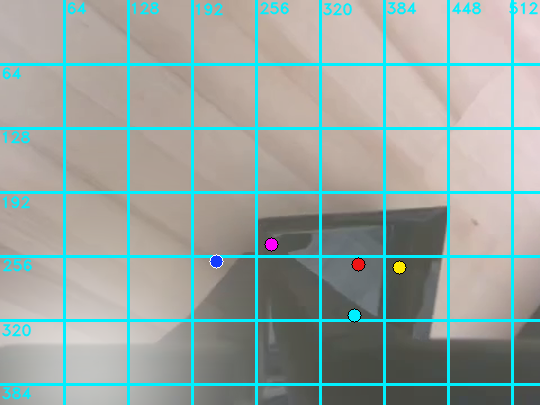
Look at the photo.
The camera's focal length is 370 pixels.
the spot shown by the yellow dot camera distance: 132 mm.
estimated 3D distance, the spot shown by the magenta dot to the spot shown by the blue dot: 18 mm.
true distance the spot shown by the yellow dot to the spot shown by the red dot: 15 mm.
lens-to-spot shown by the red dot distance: 130 mm.
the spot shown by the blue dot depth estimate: 114 mm.
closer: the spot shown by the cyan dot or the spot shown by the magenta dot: The spot shown by the cyan dot.
